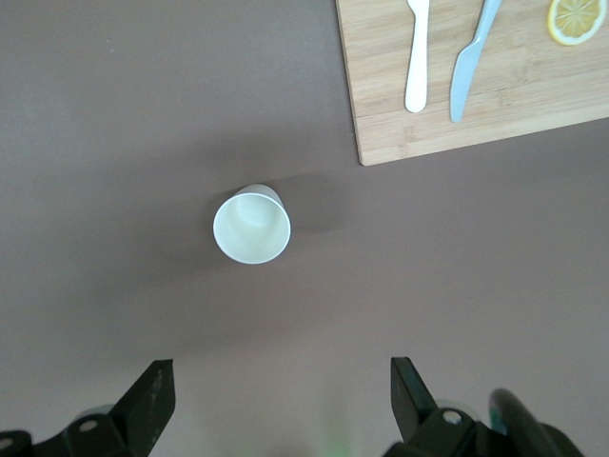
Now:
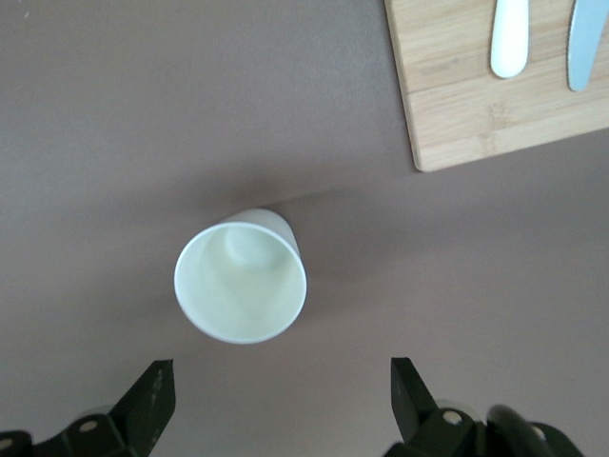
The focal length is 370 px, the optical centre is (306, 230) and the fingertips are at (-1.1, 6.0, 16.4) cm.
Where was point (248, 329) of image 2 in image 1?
[253, 257]
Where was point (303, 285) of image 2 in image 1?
[288, 230]
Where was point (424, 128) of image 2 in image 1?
[365, 139]
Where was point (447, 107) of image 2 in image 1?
[379, 127]
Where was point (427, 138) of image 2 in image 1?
[367, 145]
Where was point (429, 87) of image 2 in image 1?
[369, 114]
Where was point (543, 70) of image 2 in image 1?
[436, 109]
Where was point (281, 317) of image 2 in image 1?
[274, 250]
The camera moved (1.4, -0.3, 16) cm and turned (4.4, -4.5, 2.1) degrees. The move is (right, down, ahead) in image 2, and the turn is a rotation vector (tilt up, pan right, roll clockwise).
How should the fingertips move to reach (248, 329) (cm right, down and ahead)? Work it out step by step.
Same point in image 1: (253, 257)
Lens distortion: small
With the camera's turn undone = (253, 257) rotated by (-4.4, 4.5, -2.1) degrees = (284, 287)
Disparity in y = 287 - 329 = -42 px
Pixels from centre = 287 - 230 = 57 px
Depth = (focal length × move down - pixels from centre × move ahead) / disparity = (370 × (-0.3) - 57 × 16) / (-42) = (-111 - 912) / (-42) = -1023 / (-42) = 24.4 cm
Right of the camera = (x - centre x) × depth / focal length = (248 - 306) × 24.4 / 370 = -3.8 cm
Down from the camera = (y - centre y) × depth / focal length = (329 - 230) × 24.4 / 370 = 6.5 cm
From the fingertips = (right, down, depth) - fingertips = (-3.8, 6.5, 24.4) - (-1.1, 6.0, 16.4) = (-2.7, 0.5, 8.0) cm
Would the fingertips close on that exact spot? no
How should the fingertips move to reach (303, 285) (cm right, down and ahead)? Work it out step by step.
Same point in image 1: (288, 230)
Lens distortion: small
With the camera's turn undone = (288, 230) rotated by (-4.4, 4.5, -2.1) degrees = (318, 259)
Disparity in y = 259 - 285 = -26 px
Pixels from centre = 259 - 230 = 29 px
Depth = (focal length × move down - pixels from centre × move ahead) / disparity = (370 × (-0.3) - 29 × 16) / (-26) = (-111 - 464) / (-26) = -575 / (-26) = 22.1 cm
Right of the camera = (x - centre x) × depth / focal length = (303 - 306) × 22.1 / 370 = -0.2 cm
Down from the camera = (y - centre y) × depth / focal length = (285 - 230) × 22.1 / 370 = 3.3 cm
From the fingertips = (right, down, depth) - fingertips = (-0.2, 3.3, 22.1) - (-1.1, 6.0, 16.4) = (0.9, -2.7, 5.7) cm
Would the fingertips close on that exact spot? no
